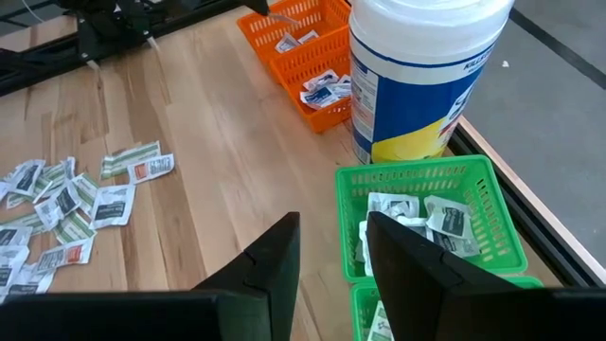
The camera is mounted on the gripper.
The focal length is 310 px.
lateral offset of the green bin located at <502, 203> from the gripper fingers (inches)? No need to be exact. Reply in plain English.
Seen from the wrist camera, the green bin located at <502, 203> is offset from the fingertips by 6 inches to the right.
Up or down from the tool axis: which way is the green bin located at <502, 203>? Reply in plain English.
To aim directly at the green bin located at <502, 203>, the end effector must shift, in its own frame, down.
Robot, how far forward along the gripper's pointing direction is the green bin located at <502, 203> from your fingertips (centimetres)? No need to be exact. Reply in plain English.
Only counting the approach direction, the green bin located at <502, 203> is forward of the fingertip plane by 15 centimetres.
